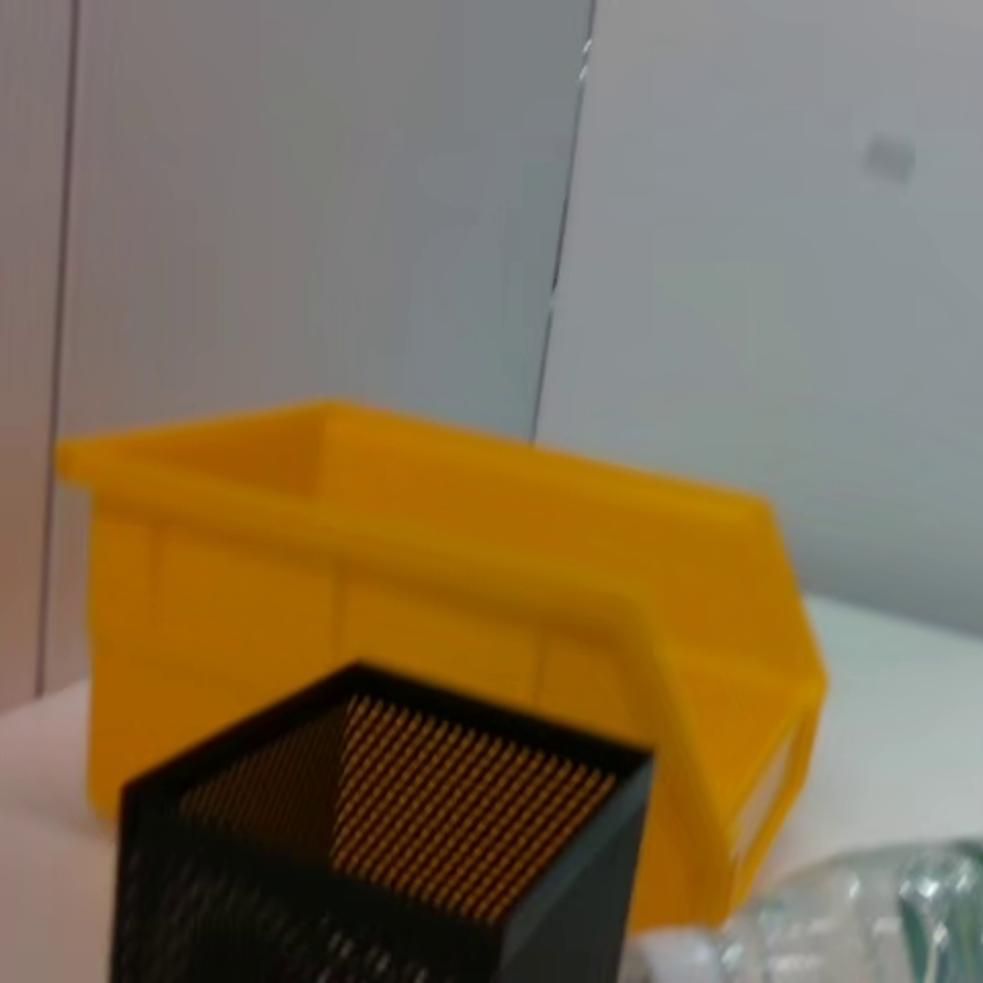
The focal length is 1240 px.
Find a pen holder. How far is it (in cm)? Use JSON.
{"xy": [388, 828], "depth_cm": 28.2}
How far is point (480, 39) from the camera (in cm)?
66.7
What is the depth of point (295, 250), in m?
0.56
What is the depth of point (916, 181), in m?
0.77
